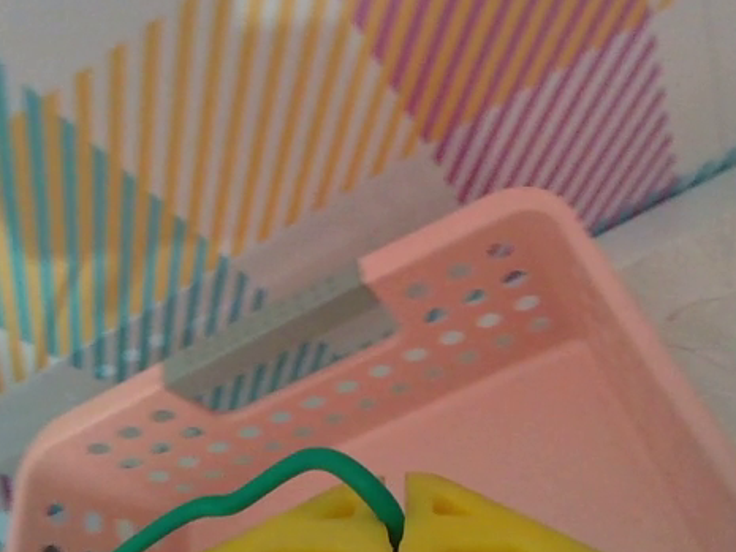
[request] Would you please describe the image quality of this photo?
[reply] Dim, soft and slightly blurry.
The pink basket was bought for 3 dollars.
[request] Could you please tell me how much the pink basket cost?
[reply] The pink basket cost 3 dollars.
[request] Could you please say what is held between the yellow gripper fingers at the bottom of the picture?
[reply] It is a flexible green cord.
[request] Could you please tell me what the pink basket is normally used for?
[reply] It is normally used for storing or carrying small items.
[request] How much farther from the viewer is point (417, 78) than point (474, 502)?
[reply] 12.4 centimeters
